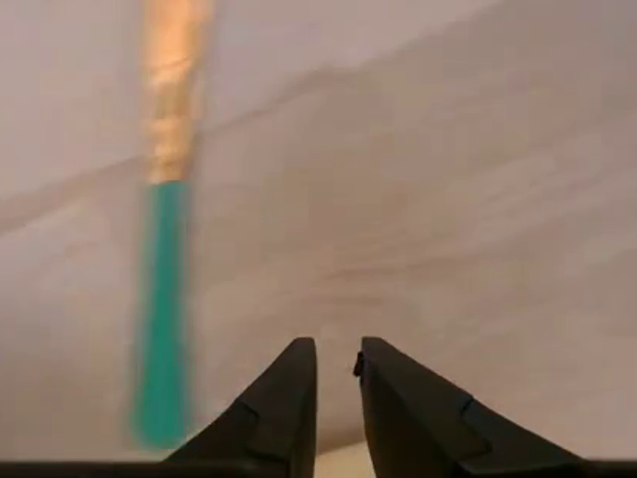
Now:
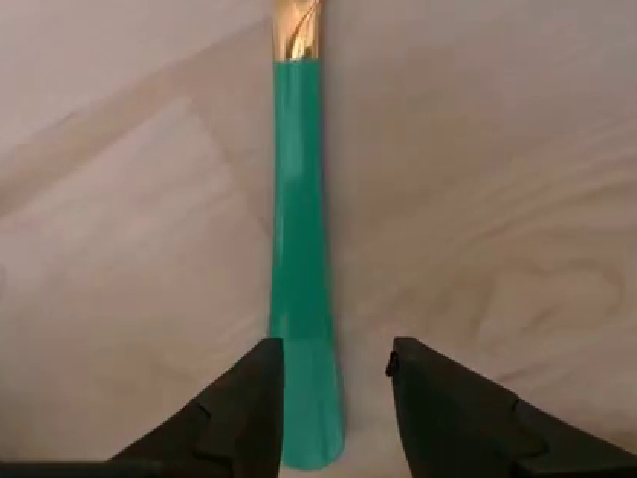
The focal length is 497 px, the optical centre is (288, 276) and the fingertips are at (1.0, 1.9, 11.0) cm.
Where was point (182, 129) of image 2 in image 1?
[82, 216]
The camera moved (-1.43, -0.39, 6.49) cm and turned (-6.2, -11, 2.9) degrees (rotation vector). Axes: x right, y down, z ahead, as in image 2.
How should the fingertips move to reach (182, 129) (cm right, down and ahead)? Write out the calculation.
Same point in image 1: (82, 216)
Lens distortion: small
Without the rotation = (82, 216) rotated by (6.2, 11, -2.9) degrees = (180, 173)
Shift in y = 173 - 129 = 44 px
Pixels from centre = 173 - 276 = -103 px
Depth = (focal length * move down - pixels from centre * move ahead) / shift = (497 * (-0.39) - (-103) * 6.49) / 44 = (-193.83 - (-668.47)) / 44 = 474.64 / 44 = 10.8 cm
Right of the camera = (x - centre x) * depth / focal length = (182 - 288) * 10.8 / 497 = -2.3 cm
Down from the camera = (y - centre y) * depth / focal length = (129 - 276) * 10.8 / 497 = -3.2 cm
Offset = (right, down, depth) - fingertips = (-2.3, -3.2, 10.8) - (1.0, 1.9, 11.0) = (-3.3, -5.1, -0.2) cm
Between the fingers? no
